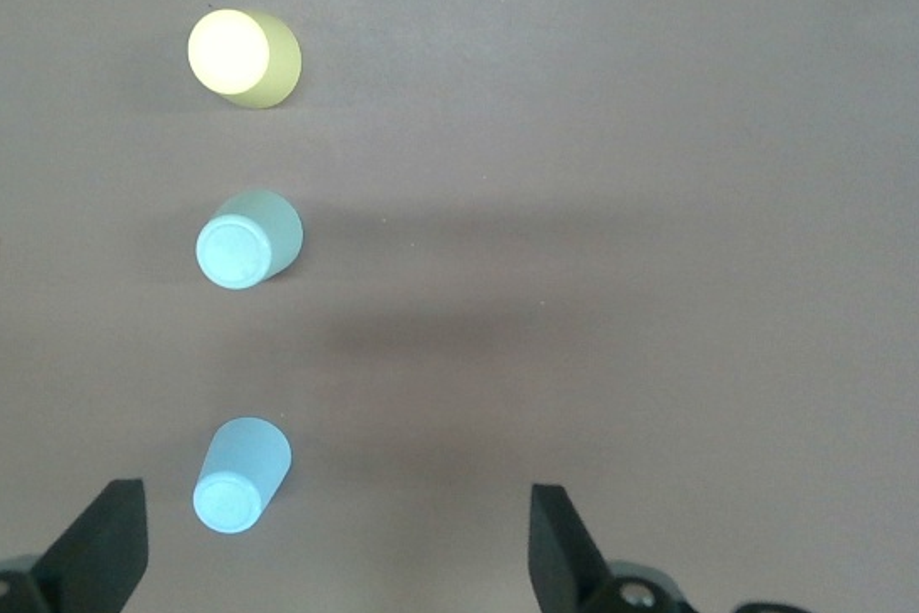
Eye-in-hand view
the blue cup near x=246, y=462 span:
10.1 centimeters
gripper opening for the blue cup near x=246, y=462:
6.4 centimeters
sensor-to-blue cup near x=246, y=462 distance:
53.7 centimeters
